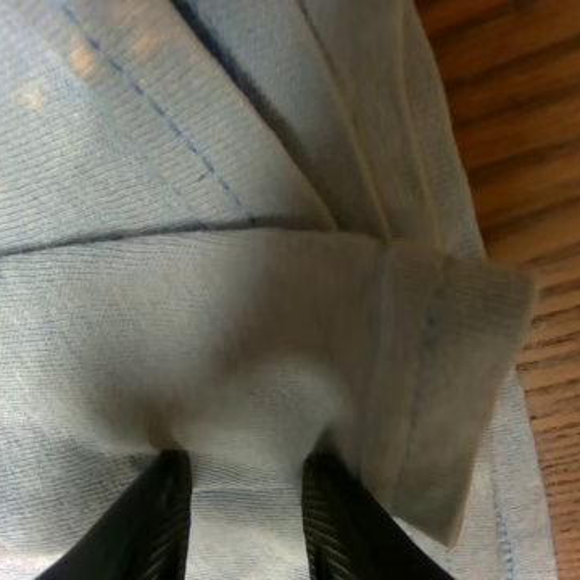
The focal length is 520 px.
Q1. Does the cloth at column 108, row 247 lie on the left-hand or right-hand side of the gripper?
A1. left

